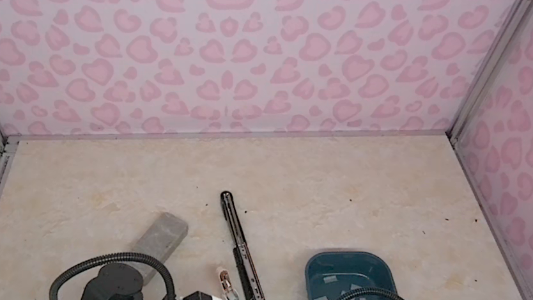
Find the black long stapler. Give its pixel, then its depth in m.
(250, 277), 0.948 m
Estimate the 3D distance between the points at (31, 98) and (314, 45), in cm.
68.8
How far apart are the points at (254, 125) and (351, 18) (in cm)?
35.3
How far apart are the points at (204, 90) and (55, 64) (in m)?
0.35
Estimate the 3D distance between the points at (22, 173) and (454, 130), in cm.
110.8
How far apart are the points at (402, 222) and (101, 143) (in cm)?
74.9
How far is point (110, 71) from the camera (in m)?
1.12
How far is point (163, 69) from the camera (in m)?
1.12
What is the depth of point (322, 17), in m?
1.02
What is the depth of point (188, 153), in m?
1.21
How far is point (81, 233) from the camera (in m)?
1.06
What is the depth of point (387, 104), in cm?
120.9
